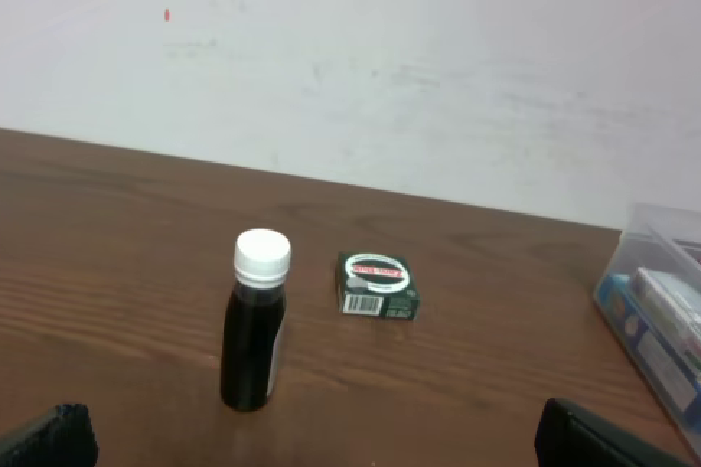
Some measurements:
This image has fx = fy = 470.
Query: Give me the width of the dark green Zam-Buk box, please.
Result: 0.066 m.
